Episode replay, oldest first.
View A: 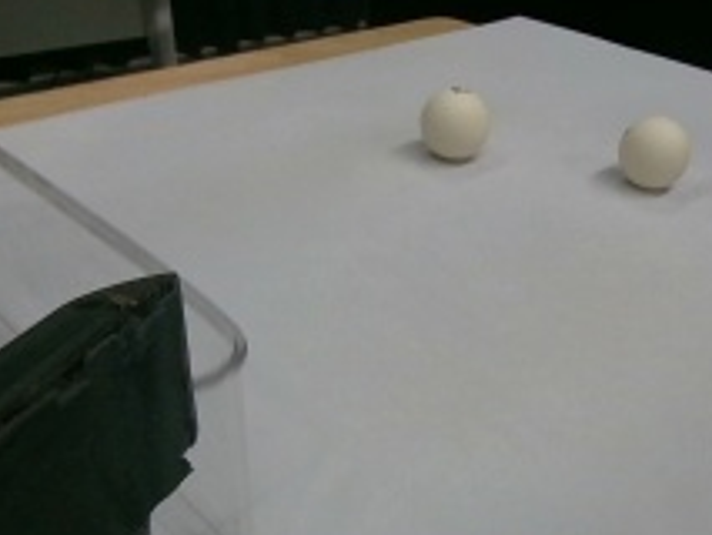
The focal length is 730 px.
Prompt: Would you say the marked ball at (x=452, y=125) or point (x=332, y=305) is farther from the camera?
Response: Measured from the camera, the farther of the marked ball at (x=452, y=125) and point (x=332, y=305) is the marked ball at (x=452, y=125).

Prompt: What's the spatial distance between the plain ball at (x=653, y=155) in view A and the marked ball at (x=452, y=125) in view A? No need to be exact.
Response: The direct distance between the plain ball at (x=653, y=155) in view A and the marked ball at (x=452, y=125) in view A works out to 11 cm.

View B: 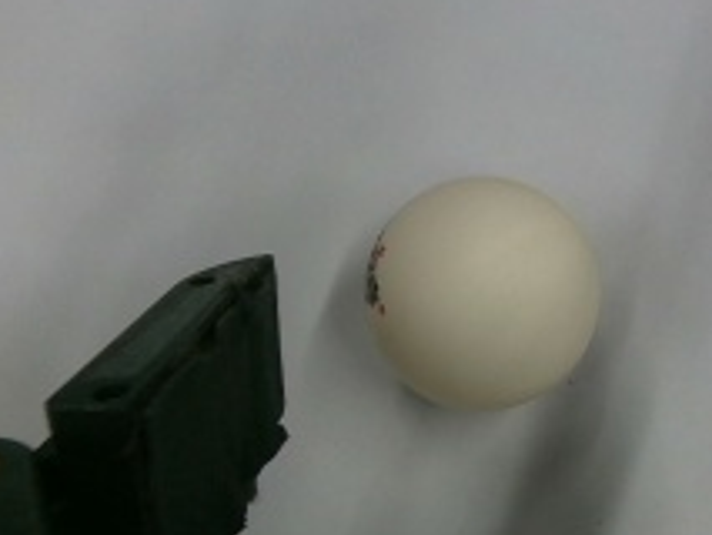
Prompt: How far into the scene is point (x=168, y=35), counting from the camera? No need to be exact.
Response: Seen from the camera, point (x=168, y=35) lies at a depth of 17 cm.

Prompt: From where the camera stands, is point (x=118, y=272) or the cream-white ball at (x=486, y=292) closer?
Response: Measured from the camera, the closer of point (x=118, y=272) and the cream-white ball at (x=486, y=292) is the cream-white ball at (x=486, y=292).

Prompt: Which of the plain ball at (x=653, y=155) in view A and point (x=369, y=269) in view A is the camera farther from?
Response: Of the plain ball at (x=653, y=155) in view A and point (x=369, y=269) in view A, the more remote from the camera is the plain ball at (x=653, y=155) in view A.

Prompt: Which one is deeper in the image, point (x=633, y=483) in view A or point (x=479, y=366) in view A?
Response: Of point (x=479, y=366) in view A and point (x=633, y=483) in view A, the more distant from the viewpoint is point (x=479, y=366) in view A.

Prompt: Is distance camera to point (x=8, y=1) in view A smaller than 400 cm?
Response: yes

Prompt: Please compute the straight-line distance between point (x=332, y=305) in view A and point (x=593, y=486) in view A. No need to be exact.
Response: The estimated distance from point (x=593, y=486) in view A to point (x=332, y=305) in view A is 13 cm.

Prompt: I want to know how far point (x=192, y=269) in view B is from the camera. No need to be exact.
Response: Relative to the camera, point (x=192, y=269) in view B sits at a depth of 15 cm.

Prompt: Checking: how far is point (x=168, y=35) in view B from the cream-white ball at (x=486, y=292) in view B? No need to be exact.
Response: As the crow flies, point (x=168, y=35) in view B to the cream-white ball at (x=486, y=292) in view B is 10 cm.

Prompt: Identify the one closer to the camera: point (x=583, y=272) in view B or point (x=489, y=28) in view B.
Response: Checking point (x=583, y=272) in view B against point (x=489, y=28) in view B, the one with less depth is point (x=583, y=272) in view B.

